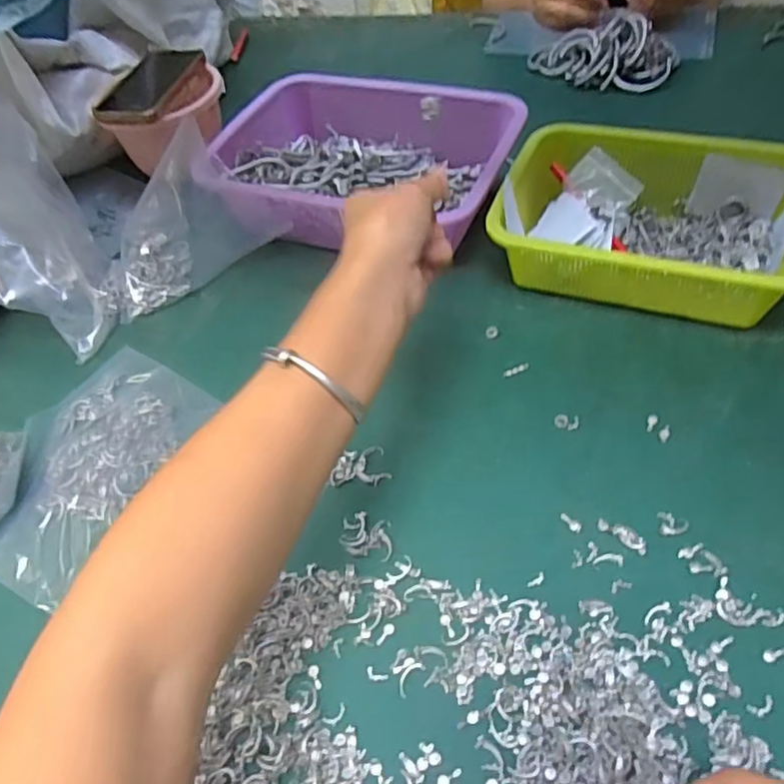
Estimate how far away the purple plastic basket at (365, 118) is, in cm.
65.6
